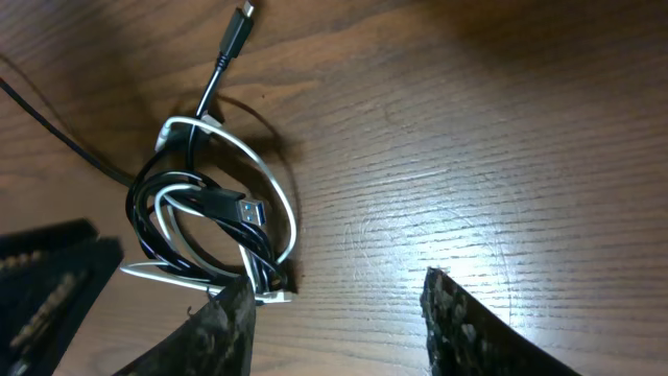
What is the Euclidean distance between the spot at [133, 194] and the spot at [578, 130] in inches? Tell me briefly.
The spot at [133, 194] and the spot at [578, 130] are 9.8 inches apart.
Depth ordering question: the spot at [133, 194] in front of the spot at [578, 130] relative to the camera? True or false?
False
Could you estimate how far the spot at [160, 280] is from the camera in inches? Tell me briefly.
In camera coordinates, the spot at [160, 280] has a depth of 11.0 inches.
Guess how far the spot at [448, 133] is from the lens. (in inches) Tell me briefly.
Looking through the camera, the spot at [448, 133] is about 6.1 inches away.
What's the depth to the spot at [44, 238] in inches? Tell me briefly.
The z-distance from the camera to the spot at [44, 238] is 7.6 inches.
